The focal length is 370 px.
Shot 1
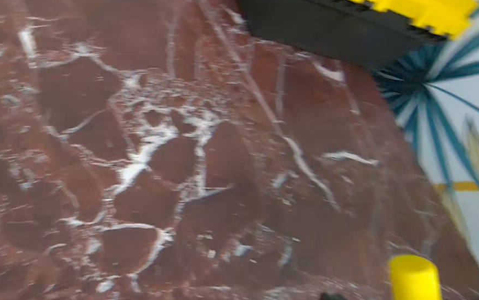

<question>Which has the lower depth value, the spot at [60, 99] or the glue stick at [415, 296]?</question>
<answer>the glue stick at [415, 296]</answer>
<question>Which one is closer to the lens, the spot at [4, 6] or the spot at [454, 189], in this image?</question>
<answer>the spot at [4, 6]</answer>
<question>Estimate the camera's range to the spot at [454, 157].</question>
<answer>790 millimeters</answer>
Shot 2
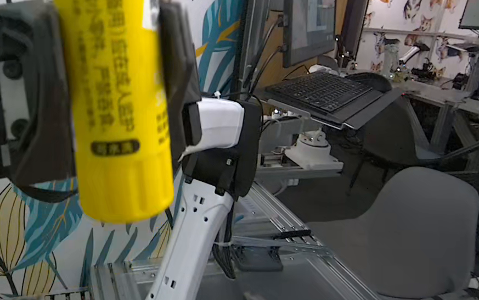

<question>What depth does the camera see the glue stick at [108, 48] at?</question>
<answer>69 millimeters</answer>
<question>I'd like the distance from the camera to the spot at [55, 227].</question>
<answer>693 millimeters</answer>
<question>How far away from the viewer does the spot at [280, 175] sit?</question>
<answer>1352 millimeters</answer>
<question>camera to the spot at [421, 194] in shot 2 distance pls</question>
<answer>1265 millimeters</answer>
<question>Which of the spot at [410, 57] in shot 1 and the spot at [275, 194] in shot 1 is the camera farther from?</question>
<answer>the spot at [410, 57] in shot 1</answer>
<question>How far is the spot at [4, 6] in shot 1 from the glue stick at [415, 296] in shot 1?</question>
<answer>415 millimeters</answer>
